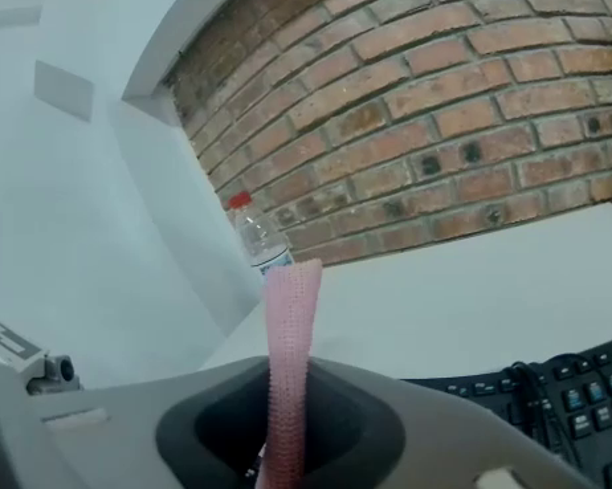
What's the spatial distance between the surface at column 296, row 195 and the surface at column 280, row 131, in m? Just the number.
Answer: 0.143
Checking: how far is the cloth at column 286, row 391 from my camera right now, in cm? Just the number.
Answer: 7.5
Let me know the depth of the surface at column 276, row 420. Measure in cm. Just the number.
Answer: 7.2
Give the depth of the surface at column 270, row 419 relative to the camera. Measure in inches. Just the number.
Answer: 2.9
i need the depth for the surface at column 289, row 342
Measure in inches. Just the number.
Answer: 3.2
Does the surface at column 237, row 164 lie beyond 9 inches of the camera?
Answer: Yep
